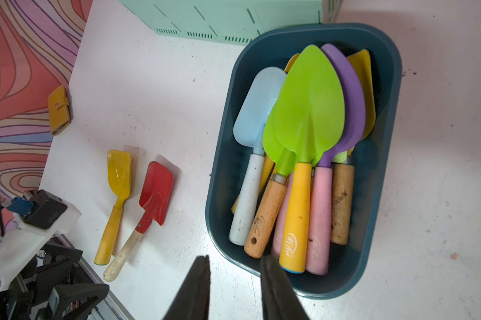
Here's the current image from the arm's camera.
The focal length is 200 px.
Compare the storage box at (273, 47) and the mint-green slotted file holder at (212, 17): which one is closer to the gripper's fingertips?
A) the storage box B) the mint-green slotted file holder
A
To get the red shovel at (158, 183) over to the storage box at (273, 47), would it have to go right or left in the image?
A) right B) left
A
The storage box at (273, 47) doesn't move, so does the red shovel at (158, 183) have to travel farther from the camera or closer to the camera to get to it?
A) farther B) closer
B
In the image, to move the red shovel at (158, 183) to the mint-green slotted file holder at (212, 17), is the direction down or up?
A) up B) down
A
